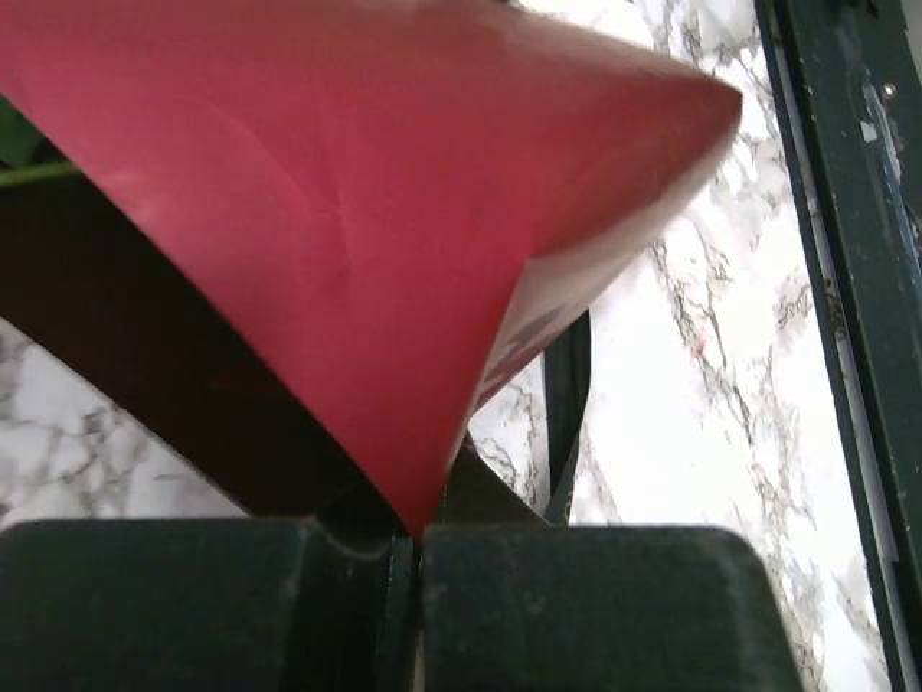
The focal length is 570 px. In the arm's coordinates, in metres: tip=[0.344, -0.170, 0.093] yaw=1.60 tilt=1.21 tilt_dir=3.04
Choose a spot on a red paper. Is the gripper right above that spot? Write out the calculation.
Red paper: at (241, 143)
Where the gripper would land: (383, 460)
Offset right in the picture ≈ -0.050 m
Offset up in the picture ≈ 0.021 m
Picture right, in the arm's axes = (cos(yaw), sin(yaw)) = (cos(1.60), sin(1.60)) = (-0.029, 1.000)
Picture up, in the arm's axes = (-sin(yaw), cos(yaw)) = (-1.000, -0.029)
Move = offset right × picture right + offset up × picture up = -0.050 × (-0.029, 1.000) + 0.021 × (-1.000, -0.029) = (-0.020, -0.051) m
Target = tip + move = (0.344, -0.170) + (-0.020, -0.051) = (0.324, -0.221) m
Distance to move = √((-0.020)² + (-0.051)²) = 0.055 m
Lined up (within 0.02 m)? 0.055 ≥ 0.02, so no
